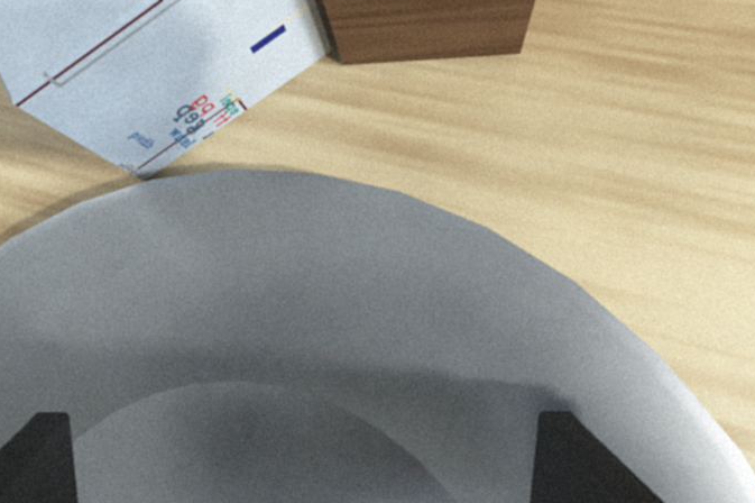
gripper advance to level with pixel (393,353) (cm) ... 2.0
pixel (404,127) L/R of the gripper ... right
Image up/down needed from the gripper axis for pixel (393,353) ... up
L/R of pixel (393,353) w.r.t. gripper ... right
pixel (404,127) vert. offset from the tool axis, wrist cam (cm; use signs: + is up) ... +5.8
